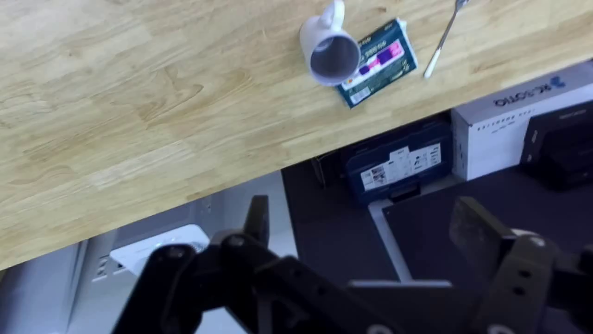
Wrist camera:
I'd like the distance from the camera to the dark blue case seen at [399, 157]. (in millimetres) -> ~1179 mm
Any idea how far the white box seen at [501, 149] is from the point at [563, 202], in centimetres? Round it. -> ~24 cm
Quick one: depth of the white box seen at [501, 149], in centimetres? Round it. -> ~113 cm
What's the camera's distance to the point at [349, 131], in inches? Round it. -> ~31 in
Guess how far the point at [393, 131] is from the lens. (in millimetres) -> ~1147 mm
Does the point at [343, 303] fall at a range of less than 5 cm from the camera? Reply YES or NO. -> NO
